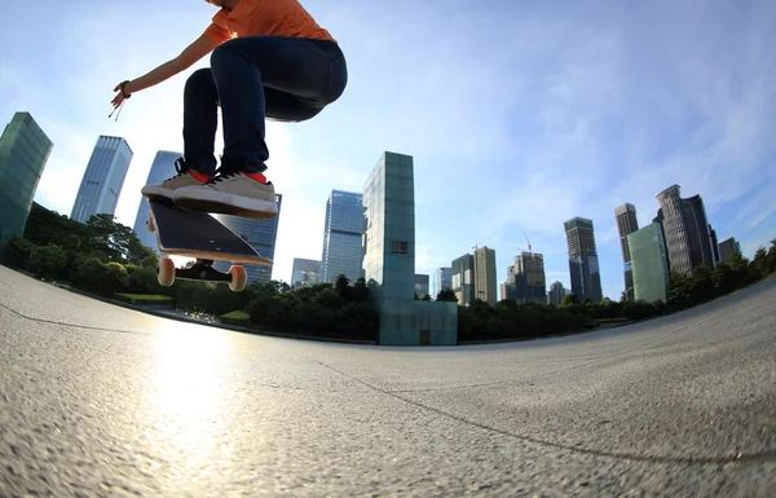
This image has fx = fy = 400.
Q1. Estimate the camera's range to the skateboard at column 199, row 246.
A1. Roughly 114.2 centimetres.

